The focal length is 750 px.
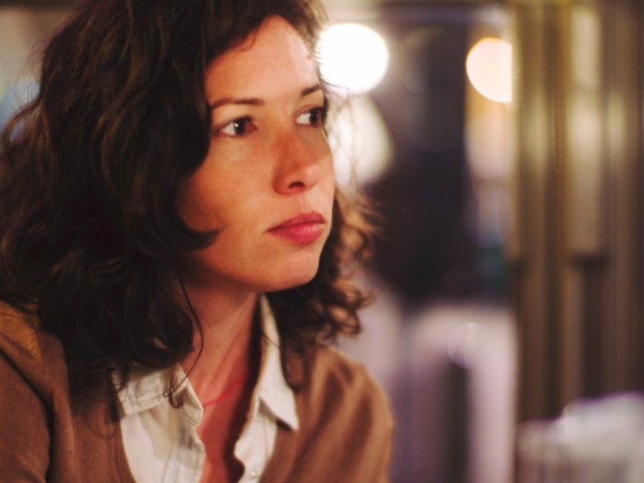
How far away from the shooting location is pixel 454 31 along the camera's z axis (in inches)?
117

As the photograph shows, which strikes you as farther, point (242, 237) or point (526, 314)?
point (526, 314)

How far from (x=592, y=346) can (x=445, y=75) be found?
1.69 metres

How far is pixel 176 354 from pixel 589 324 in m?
0.95

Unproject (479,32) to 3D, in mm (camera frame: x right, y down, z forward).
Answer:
(606, -807, 2902)

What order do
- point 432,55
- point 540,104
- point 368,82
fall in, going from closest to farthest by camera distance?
point 540,104 → point 368,82 → point 432,55

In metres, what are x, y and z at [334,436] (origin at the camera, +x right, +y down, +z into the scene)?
(0.02, 0.25, 0.95)

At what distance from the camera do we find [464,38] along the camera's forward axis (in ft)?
9.81

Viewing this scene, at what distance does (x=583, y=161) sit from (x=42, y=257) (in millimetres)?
1057

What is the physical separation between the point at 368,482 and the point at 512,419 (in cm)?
63

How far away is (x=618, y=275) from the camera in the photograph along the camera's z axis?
4.87ft

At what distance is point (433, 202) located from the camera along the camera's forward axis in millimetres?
2905

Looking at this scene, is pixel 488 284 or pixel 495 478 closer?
pixel 495 478

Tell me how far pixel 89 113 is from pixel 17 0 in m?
0.49

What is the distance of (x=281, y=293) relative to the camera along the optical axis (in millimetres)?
1024

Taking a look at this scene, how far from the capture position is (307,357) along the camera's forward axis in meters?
1.02

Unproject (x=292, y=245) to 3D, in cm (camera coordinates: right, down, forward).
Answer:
(-3, 0, 79)

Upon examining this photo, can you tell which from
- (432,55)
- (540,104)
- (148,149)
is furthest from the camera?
(432,55)

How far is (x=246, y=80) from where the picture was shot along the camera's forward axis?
788mm

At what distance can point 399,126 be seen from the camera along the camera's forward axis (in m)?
3.03

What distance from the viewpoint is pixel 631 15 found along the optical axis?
1.45m

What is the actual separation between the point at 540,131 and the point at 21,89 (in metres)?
0.94

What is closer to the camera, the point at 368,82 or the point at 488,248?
the point at 368,82
